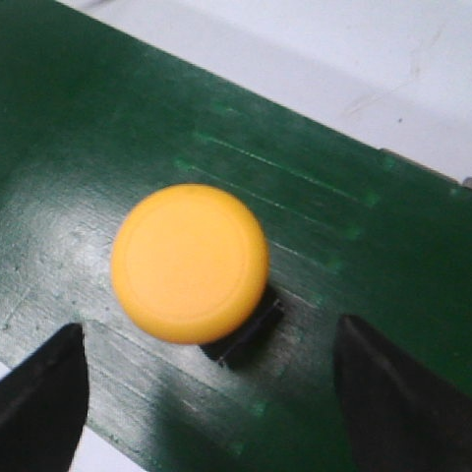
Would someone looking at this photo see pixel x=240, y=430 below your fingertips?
Yes

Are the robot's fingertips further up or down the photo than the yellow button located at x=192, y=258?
Down

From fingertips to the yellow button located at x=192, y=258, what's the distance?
Around 1.0 inches

